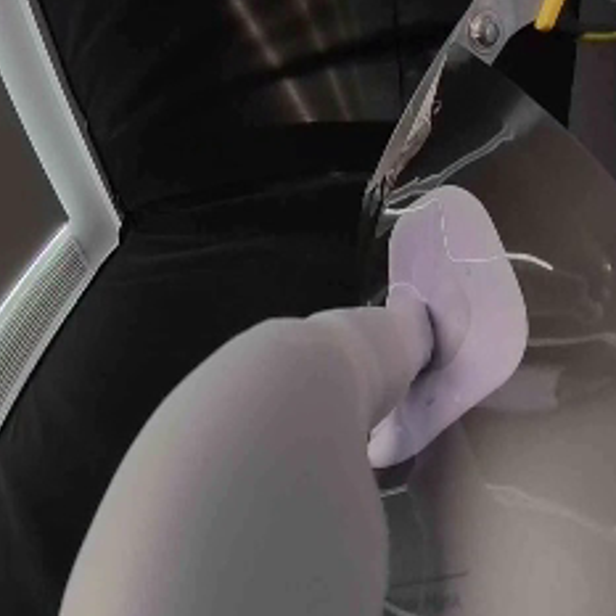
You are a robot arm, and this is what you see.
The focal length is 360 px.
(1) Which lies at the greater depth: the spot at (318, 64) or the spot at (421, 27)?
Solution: The spot at (318, 64).
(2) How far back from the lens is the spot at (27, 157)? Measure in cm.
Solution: 109.9 centimeters.
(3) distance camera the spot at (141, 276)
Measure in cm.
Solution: 128.3 centimeters.
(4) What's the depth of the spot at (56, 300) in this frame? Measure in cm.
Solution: 123.3 centimeters.
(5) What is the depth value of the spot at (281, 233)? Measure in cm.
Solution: 118.8 centimeters.
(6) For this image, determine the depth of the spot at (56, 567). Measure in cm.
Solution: 63.0 centimeters.
